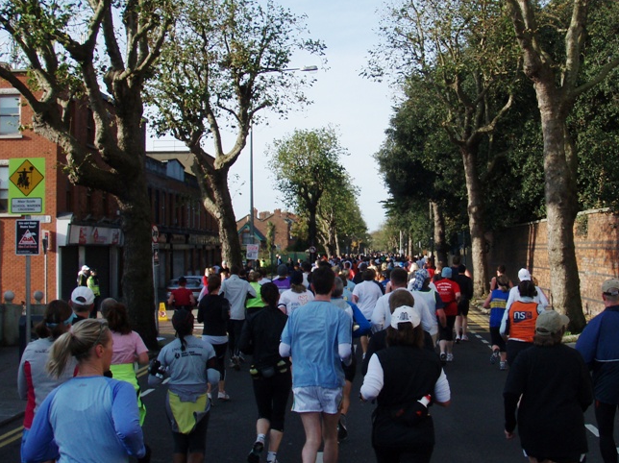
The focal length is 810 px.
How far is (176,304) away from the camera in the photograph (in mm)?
14195

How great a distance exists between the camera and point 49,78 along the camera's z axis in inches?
649

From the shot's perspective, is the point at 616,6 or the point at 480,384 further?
the point at 616,6

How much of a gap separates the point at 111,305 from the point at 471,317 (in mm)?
20095

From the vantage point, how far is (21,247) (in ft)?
39.5

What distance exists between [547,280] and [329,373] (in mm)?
27084

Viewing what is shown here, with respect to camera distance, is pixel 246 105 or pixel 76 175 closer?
pixel 76 175

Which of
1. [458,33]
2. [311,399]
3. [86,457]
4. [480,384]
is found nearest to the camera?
[86,457]

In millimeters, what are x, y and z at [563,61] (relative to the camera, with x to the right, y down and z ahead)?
(8371, -5590, 26249)

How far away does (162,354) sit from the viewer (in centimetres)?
706

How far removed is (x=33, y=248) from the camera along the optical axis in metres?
12.1

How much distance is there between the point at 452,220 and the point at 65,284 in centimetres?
2305

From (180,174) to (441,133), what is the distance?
25.3m

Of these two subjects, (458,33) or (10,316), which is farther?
(458,33)

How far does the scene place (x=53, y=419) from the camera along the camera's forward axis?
3.92m

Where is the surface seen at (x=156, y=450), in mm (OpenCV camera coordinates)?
(-1599, 2299, 8709)

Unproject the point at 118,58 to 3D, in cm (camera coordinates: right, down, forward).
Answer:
(-417, -381, 1807)

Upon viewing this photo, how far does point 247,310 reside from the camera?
12.7 metres

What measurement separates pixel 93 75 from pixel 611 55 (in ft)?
51.8

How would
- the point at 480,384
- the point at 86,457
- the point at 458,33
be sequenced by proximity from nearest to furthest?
the point at 86,457 → the point at 480,384 → the point at 458,33

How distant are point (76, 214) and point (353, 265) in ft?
51.7

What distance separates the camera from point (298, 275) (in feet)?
32.3

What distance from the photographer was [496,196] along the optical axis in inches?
1437
